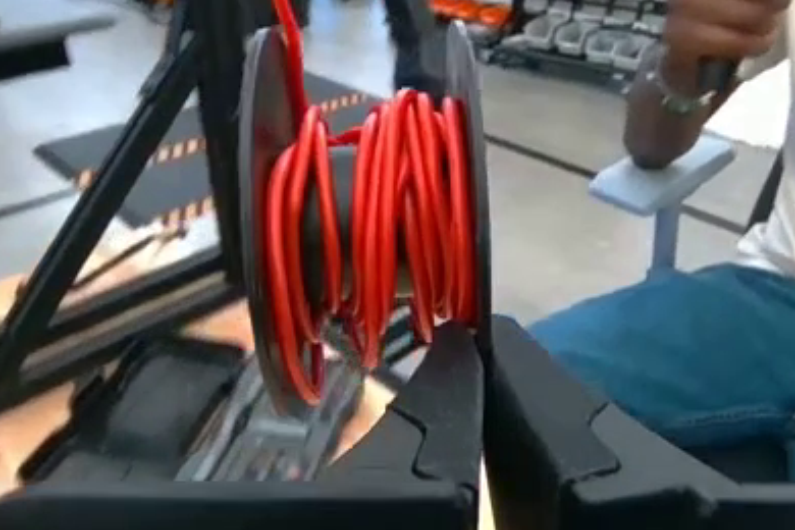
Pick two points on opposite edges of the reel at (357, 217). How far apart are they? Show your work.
Physical size ≈ 4.0 cm
Opposite edges: (244, 222), (488, 212)
Apparent size = √((488 - 244)² + (222 - 212)²) = 244 px
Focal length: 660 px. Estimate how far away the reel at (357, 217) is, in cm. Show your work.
Depth = focal length × physical size / apparent size = 660 × 4.0 / 244 = 10.8 cm
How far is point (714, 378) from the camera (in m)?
0.677
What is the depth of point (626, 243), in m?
2.227
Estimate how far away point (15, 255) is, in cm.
209.9
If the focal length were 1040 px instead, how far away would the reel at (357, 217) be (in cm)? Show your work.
Depth = focal length × physical size / apparent size = 1040 × 4.0 / 244 = 17.0 cm
